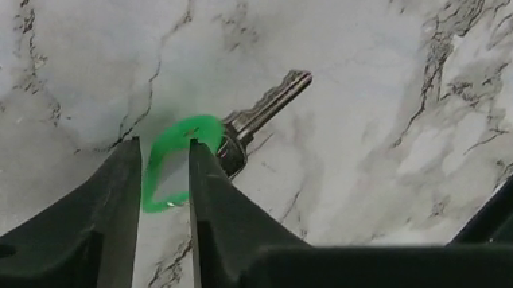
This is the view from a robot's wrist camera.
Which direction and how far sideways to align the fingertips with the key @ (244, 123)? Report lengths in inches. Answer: 1.0 right
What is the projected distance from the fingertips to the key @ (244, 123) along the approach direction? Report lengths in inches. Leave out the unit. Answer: 0.9
